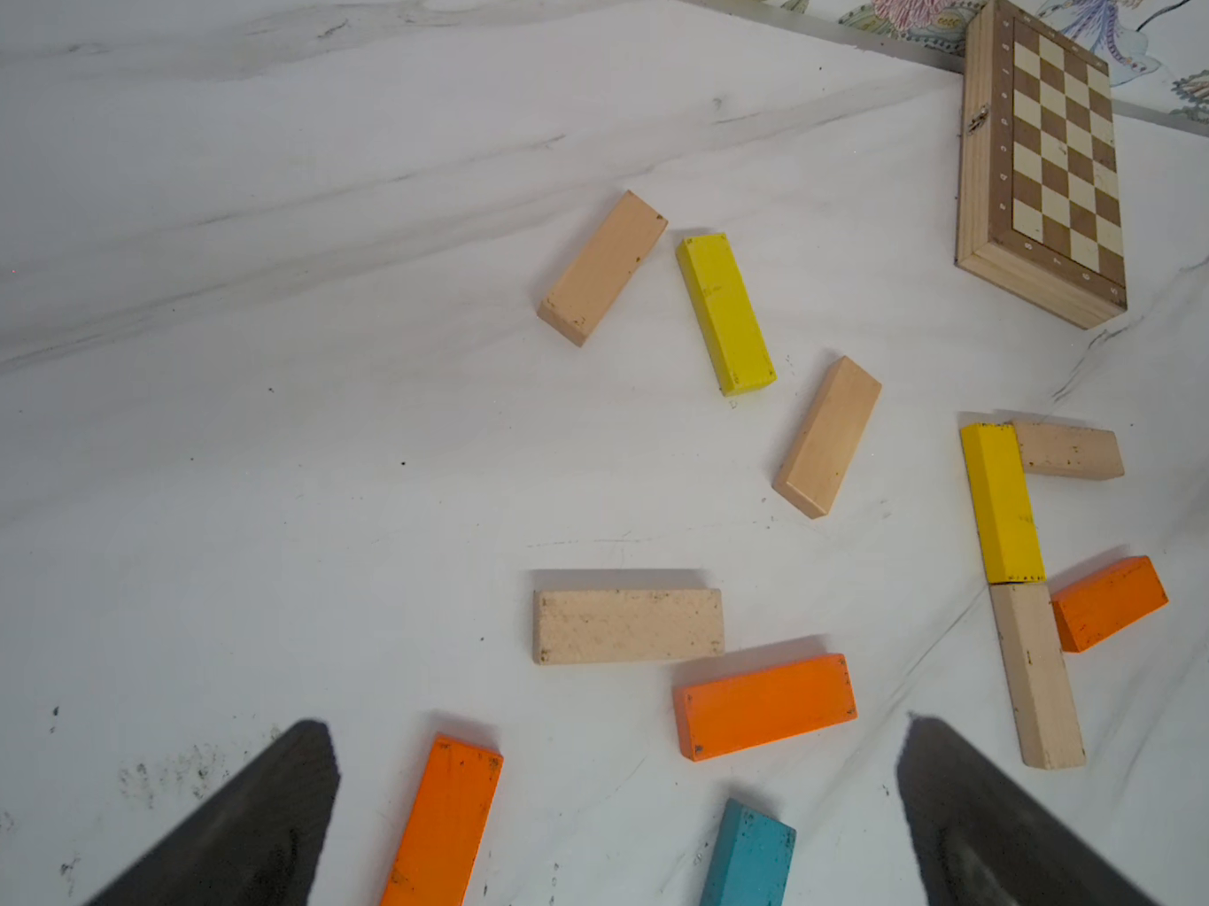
Looking at this picture, how long is the broad beige block located at (x=590, y=625)? Use cm.
~8.8 cm

